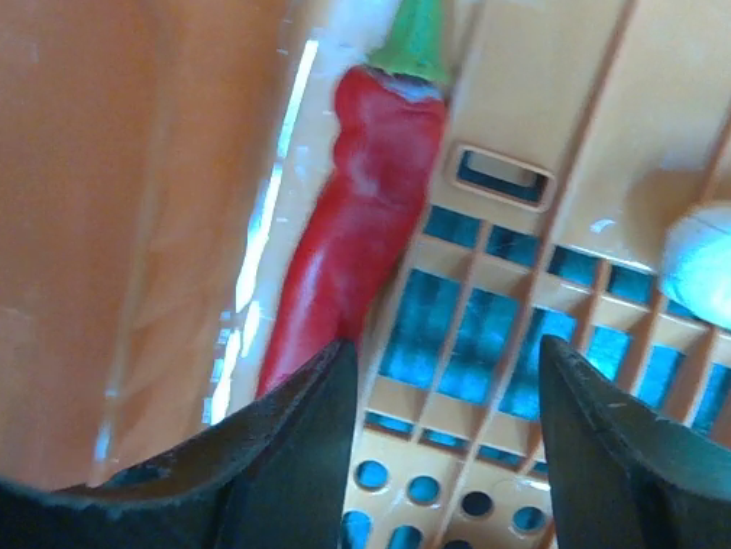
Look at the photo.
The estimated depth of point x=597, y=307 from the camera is 157 mm.
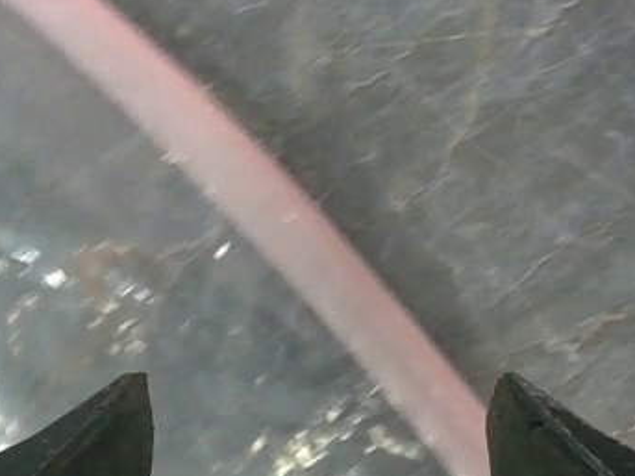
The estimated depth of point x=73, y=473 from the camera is 98 mm.
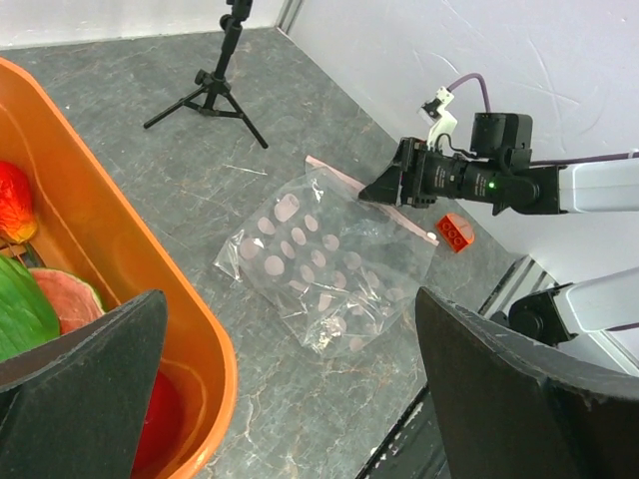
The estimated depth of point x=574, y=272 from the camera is 827 mm.
